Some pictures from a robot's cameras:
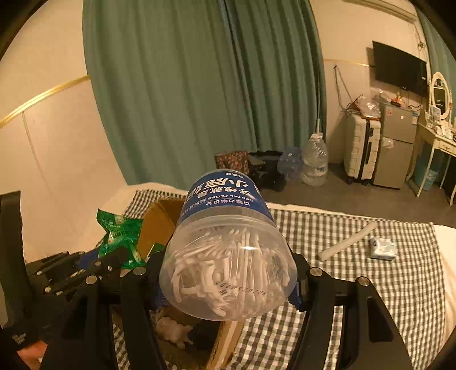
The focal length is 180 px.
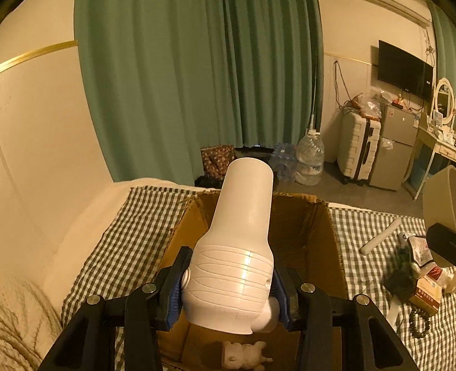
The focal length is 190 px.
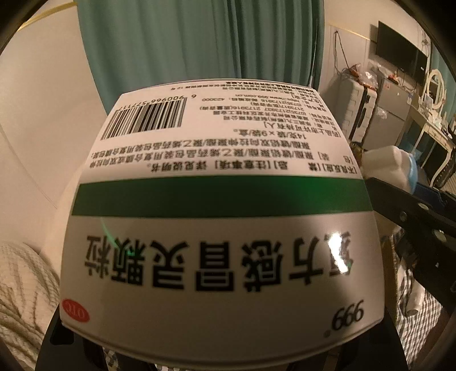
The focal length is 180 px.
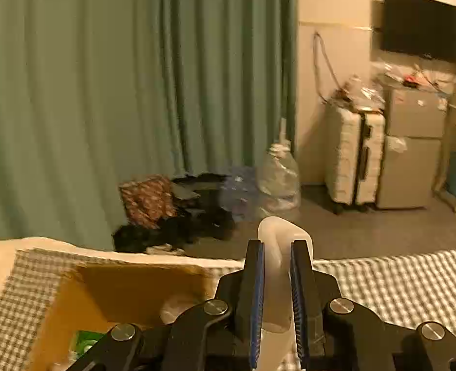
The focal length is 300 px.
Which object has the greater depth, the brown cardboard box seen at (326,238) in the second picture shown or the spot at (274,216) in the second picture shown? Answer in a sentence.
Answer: That would be the spot at (274,216) in the second picture shown.
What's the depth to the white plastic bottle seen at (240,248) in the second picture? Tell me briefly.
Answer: Around 3.2 inches.
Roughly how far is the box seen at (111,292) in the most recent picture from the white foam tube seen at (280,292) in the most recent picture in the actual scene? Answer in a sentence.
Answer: It's about 14.7 inches.
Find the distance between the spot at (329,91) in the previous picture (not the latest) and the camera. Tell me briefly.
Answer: Around 50.4 inches.
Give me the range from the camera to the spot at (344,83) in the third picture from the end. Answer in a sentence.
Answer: It's 53.5 inches away.
